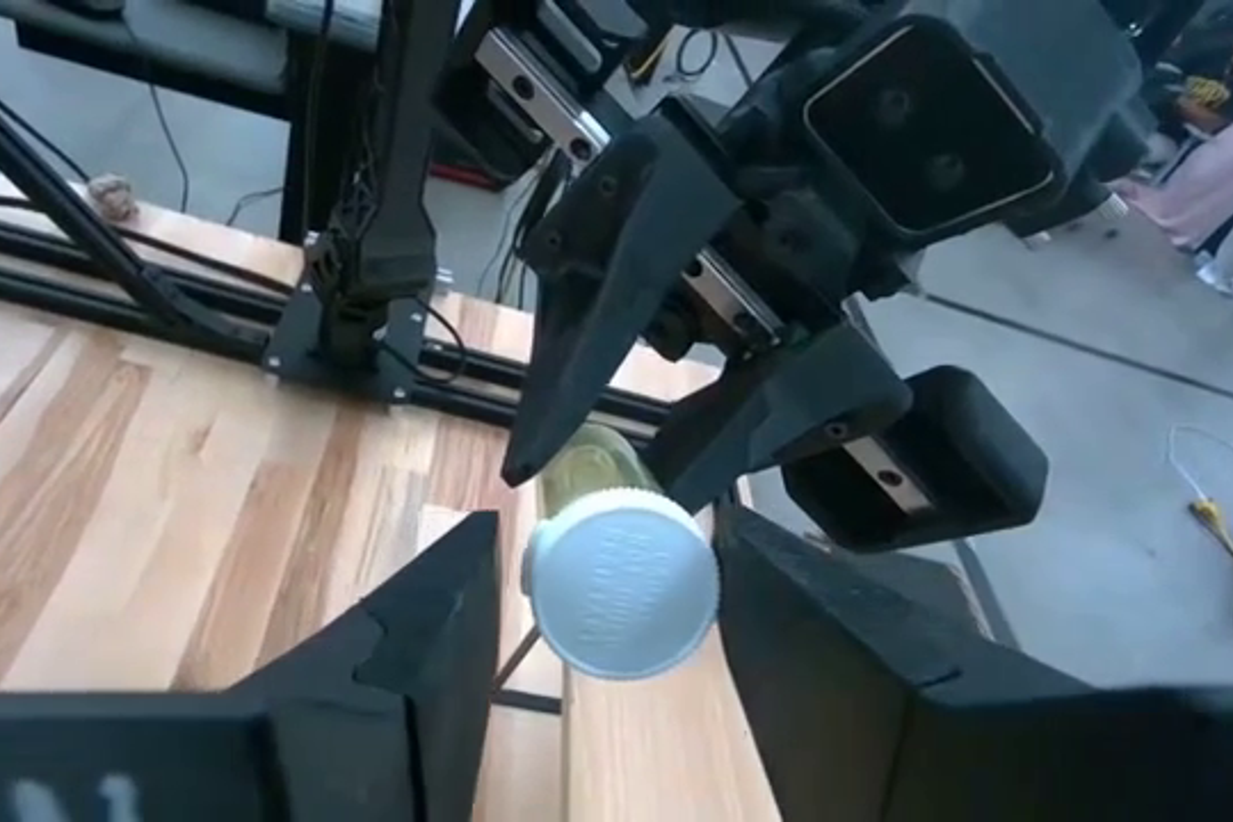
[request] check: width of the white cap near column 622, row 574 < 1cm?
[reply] no
